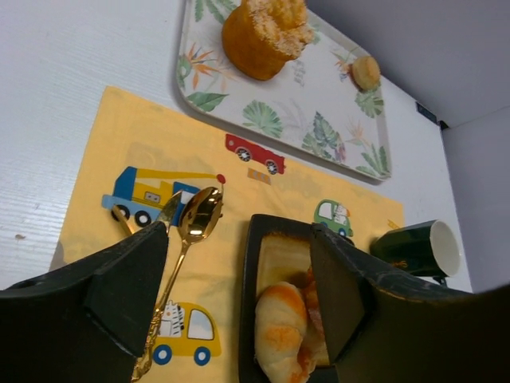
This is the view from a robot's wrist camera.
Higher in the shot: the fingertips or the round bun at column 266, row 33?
The round bun at column 266, row 33 is higher in the shot.
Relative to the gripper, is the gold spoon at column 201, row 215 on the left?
Yep
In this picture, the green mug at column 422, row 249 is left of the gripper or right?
Looks like right.
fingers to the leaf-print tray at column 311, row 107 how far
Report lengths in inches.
17.0in from the fingertips.
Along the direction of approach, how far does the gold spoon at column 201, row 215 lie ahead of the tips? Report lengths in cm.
That'd be 11.6cm.
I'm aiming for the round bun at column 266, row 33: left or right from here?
The answer is right.
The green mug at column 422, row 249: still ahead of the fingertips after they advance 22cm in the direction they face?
Nope
